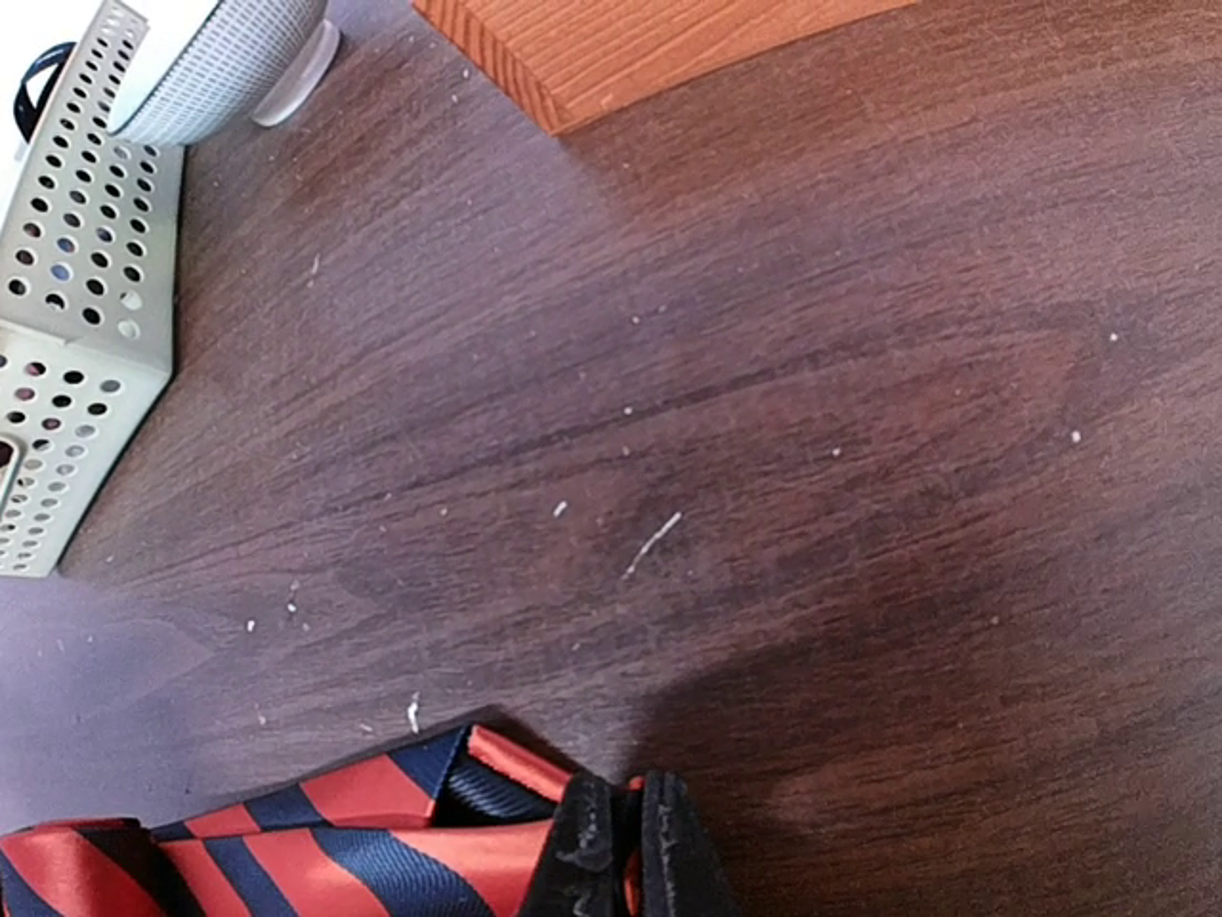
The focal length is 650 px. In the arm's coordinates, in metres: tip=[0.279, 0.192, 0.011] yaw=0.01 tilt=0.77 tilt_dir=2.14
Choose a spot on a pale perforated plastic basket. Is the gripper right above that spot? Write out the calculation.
Pale perforated plastic basket: pixel (90, 224)
Where the gripper would land: (630, 803)
Error right in the image ≈ -0.203 m
Error up in the image ≈ 0.163 m
Image right, in the arm's axes = (cos(yaw), sin(yaw)) = (cos(0.01), sin(0.01)) = (1.000, 0.010)
Image up, in the arm's axes = (-sin(yaw), cos(yaw)) = (-0.010, 1.000)
Move = error right * image right + error up * image up = -0.203 * (1.000, 0.010) + 0.163 * (-0.010, 1.000) = (-0.205, 0.161) m
Target = tip + move = (0.279, 0.192) + (-0.205, 0.161) = (0.074, 0.353) m
Distance to move = sqrt((-0.205)^2 + 0.161^2) = 0.261 m
Lined up (within 0.02 m)? 0.261 >= 0.02, so no
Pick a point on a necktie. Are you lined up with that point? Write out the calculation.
Necktie: pixel (426, 830)
Where the gripper would land: (630, 803)
Error right in the image ≈ -0.044 m
Error up in the image ≈ -0.014 m
Image right, in the arm's axes = (cos(yaw), sin(yaw)) = (cos(0.01), sin(0.01)) = (1.000, 0.010)
Image up, in the arm's axes = (-sin(yaw), cos(yaw)) = (-0.010, 1.000)
Move = error right * image right + error up * image up = -0.044 * (1.000, 0.010) + (-0.014) * (-0.010, 1.000) = (-0.044, -0.014) m
Target = tip + move = (0.279, 0.192) + (-0.044, -0.014) = (0.235, 0.178) m
Distance to move = sqrt((-0.044)^2 + (-0.014)^2) = 0.046 m
Lined up (within 0.02 m)? 0.046 >= 0.02, so no
